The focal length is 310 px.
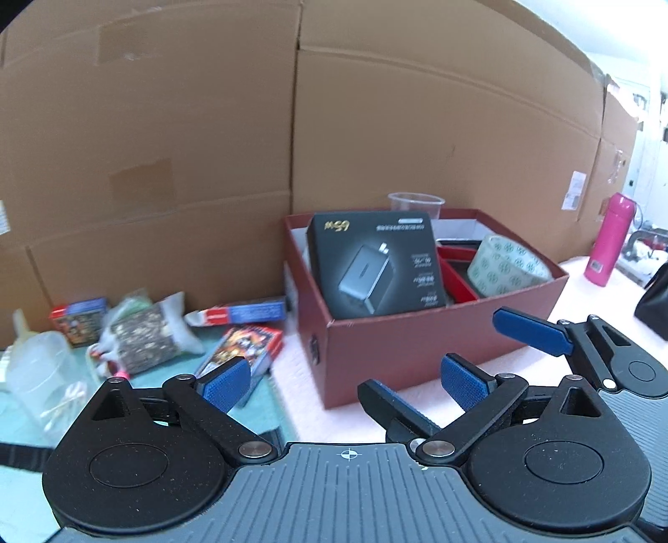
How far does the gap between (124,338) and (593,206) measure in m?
0.965

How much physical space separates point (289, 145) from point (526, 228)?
0.465 metres

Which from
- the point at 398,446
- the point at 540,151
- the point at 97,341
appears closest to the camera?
the point at 398,446

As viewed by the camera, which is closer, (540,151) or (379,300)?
(379,300)

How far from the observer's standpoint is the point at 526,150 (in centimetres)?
42.1

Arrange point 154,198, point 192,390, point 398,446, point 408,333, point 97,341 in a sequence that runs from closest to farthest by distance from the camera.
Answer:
point 398,446 → point 192,390 → point 408,333 → point 154,198 → point 97,341

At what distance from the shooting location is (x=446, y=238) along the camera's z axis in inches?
16.88

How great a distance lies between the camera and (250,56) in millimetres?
233

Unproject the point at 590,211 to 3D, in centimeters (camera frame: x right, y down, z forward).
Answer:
(62.3, -18.5, 60.2)

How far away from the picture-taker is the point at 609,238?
45.6cm

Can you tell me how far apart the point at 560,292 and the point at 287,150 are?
34.5 centimetres

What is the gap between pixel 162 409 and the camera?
0.082 m

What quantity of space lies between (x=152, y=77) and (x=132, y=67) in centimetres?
2.5

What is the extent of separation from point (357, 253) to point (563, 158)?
52.5 centimetres

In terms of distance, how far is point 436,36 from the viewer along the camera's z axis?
27.7 cm

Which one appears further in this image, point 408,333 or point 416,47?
point 416,47

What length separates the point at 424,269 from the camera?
24.7cm

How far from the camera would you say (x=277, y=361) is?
31.3 centimetres

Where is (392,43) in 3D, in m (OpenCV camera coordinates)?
(0.051, -0.269, 0.270)

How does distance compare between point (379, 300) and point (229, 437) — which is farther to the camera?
point (379, 300)

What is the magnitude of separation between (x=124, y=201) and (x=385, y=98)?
12.05 inches

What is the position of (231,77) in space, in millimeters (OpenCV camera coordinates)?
(-111, -200, 238)

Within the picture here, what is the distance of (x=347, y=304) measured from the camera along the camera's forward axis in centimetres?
22.7
